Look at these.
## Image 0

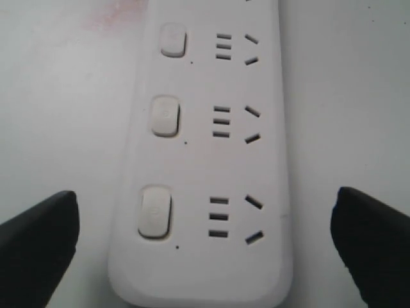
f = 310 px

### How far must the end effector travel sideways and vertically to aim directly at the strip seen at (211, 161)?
right 0.1 inches / up 0.7 inches

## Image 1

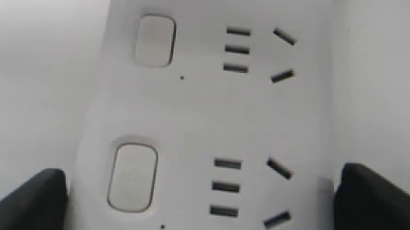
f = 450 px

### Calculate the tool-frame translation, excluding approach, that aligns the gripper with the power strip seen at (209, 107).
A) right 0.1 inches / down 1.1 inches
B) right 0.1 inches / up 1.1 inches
B

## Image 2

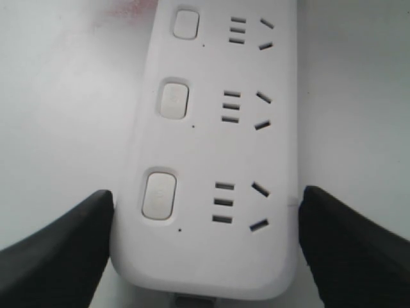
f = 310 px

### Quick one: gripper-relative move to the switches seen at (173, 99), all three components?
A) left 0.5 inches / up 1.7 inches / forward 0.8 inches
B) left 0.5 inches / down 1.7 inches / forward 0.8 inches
A

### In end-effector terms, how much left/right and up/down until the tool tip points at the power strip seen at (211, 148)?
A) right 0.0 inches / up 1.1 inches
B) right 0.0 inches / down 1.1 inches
A

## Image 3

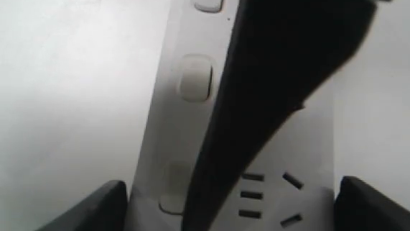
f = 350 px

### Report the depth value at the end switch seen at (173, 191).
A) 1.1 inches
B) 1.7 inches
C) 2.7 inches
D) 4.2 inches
D

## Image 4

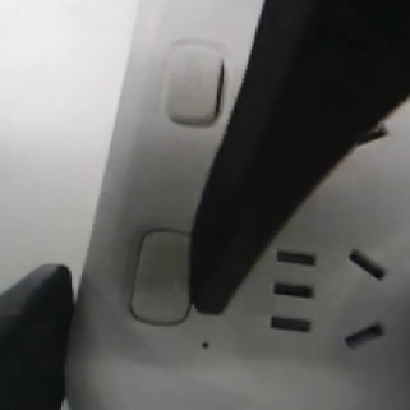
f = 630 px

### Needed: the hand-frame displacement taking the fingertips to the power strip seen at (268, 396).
right 0.0 inches / down 0.1 inches / back 0.6 inches

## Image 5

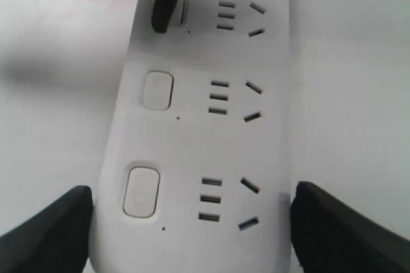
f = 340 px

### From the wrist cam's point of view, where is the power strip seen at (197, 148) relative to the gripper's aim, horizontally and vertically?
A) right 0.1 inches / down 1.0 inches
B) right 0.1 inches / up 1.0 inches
B

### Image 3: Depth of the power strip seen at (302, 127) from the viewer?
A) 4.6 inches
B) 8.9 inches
A

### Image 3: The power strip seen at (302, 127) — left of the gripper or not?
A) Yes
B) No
B

